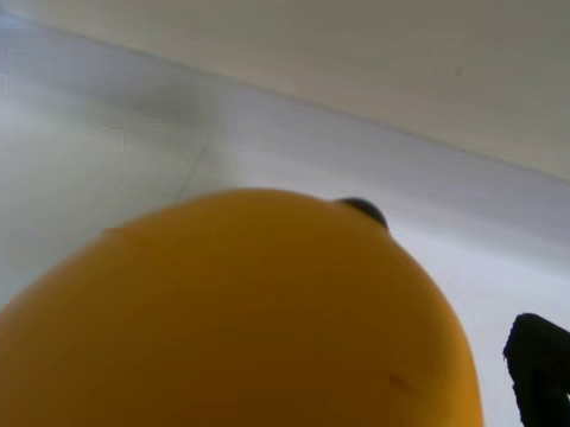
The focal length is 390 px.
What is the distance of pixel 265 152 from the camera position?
0.669ft

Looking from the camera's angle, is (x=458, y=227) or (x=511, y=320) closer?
(x=511, y=320)

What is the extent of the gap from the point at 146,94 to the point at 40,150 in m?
0.061

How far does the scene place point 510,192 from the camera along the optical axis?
19.9cm

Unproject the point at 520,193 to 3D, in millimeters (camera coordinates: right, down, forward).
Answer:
(127, -11, 199)

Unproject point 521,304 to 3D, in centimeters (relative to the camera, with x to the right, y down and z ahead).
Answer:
(10.7, 4.1, 16.8)

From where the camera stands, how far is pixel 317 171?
0.654ft

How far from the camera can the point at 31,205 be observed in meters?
0.181

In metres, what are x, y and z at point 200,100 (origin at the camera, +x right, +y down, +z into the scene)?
(-0.048, -0.064, 0.220)

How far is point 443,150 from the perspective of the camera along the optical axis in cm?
21.2

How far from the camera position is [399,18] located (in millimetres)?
166

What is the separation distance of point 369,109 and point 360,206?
60 mm

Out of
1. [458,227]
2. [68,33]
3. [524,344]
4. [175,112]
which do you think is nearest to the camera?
[524,344]

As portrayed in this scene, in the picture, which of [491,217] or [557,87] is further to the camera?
[491,217]

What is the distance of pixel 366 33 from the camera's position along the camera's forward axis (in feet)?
0.581

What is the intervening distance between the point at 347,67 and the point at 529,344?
15.4cm

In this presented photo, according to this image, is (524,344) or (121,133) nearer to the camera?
(524,344)

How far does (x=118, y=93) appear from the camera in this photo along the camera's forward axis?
0.719ft

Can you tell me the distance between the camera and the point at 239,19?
19.4cm

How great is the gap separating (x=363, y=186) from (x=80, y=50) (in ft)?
0.610

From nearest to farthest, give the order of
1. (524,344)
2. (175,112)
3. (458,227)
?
(524,344)
(458,227)
(175,112)

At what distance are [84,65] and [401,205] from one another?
0.644 feet

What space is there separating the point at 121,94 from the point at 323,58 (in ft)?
0.373
